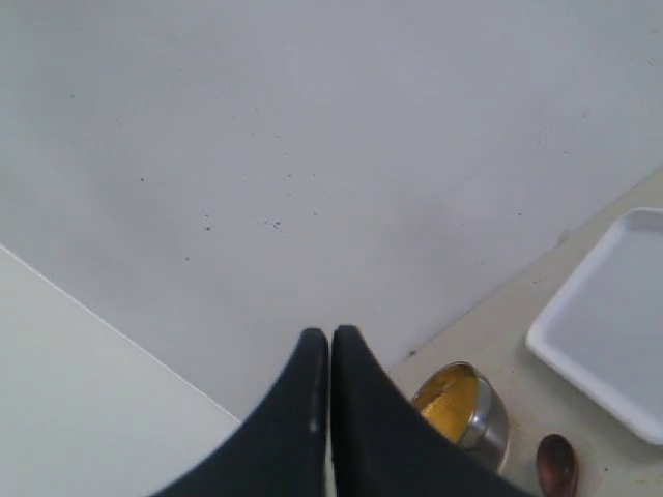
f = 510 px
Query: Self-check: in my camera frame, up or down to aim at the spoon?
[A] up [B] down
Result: [B] down
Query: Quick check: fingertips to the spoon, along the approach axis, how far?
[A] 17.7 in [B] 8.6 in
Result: [B] 8.6 in
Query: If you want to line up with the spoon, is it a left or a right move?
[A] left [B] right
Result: [B] right
